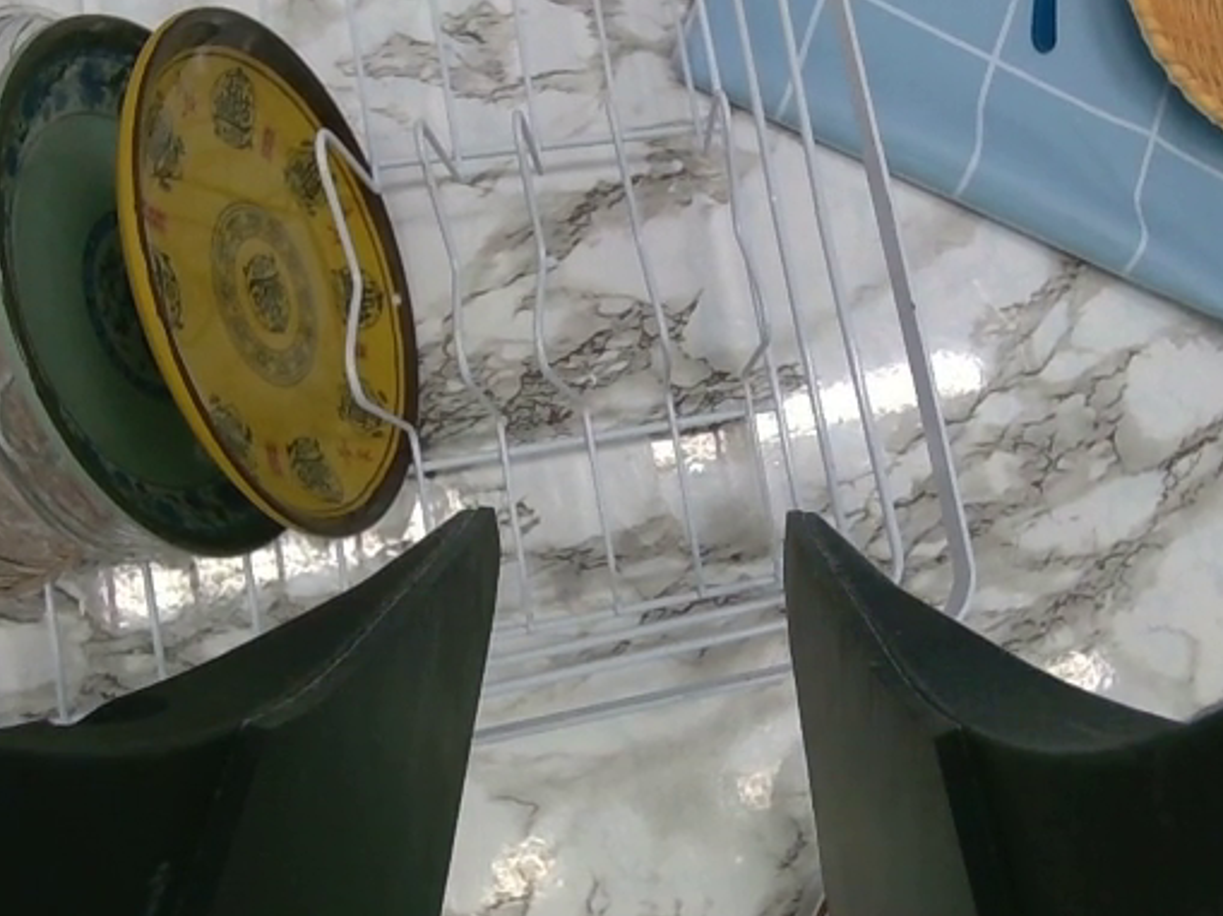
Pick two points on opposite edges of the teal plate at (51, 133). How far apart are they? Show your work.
Real size ≈ 12.7 cm
Opposite edges: (37, 36), (176, 547)
Size in pixels = √((176 − 37)² + (547 − 36)²) = 530 px
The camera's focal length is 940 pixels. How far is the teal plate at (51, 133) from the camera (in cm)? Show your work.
Depth = focal length × real size ÷ size in pixels = 940 × 12.7 ÷ 530 = 22.5 cm
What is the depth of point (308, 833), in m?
0.073
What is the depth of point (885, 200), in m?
0.276
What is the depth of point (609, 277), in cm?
37.1
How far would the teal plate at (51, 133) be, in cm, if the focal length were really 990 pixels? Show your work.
Depth = focal length × real size ÷ size in pixels = 990 × 12.7 ÷ 530 = 23.7 cm
